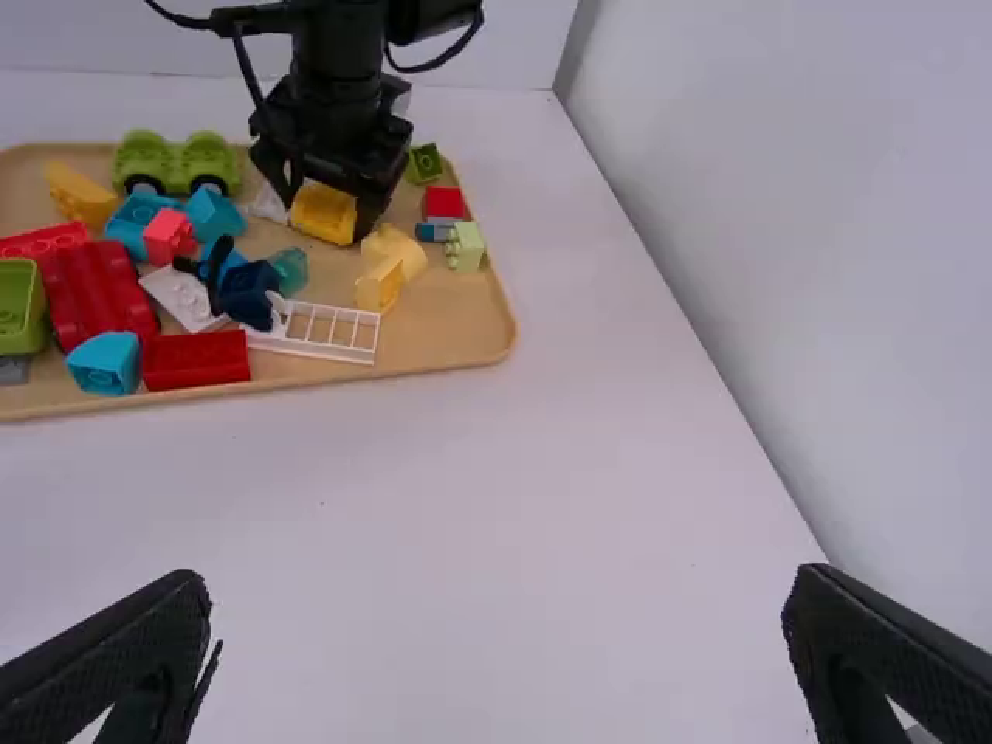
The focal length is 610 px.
The range from the camera to the red brick is 39.4cm.
The range from the camera to the white lattice is 46.0cm.
The range from the camera to the pale green block is 50.8cm.
Relative to the jaws, the side-to-side position of the white lattice is 11.8cm to the left.
